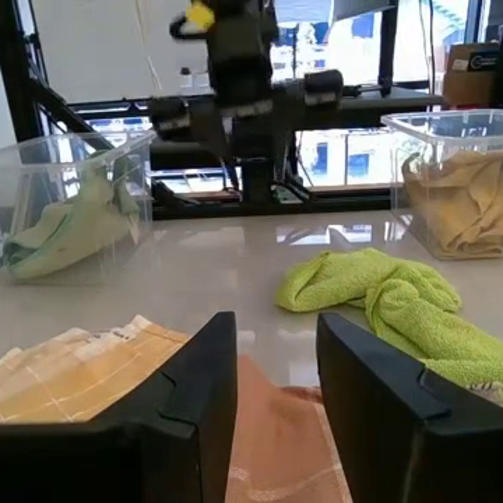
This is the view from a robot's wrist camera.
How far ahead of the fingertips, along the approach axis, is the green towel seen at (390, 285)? ~28.6 cm
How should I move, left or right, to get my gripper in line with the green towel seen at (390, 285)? Right
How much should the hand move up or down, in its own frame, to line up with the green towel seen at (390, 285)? 11.8 cm down
